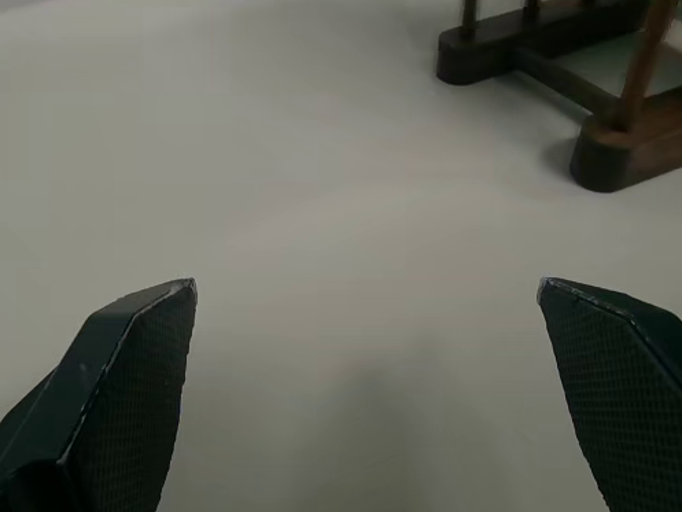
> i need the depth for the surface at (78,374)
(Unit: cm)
Depth: 6.5 centimeters.
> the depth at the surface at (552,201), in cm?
Around 19.8 centimeters.
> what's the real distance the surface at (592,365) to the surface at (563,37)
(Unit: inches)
roughly 9.3 inches
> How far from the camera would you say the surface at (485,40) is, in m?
0.256 meters or so.
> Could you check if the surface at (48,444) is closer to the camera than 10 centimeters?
yes
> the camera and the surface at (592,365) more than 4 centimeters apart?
yes
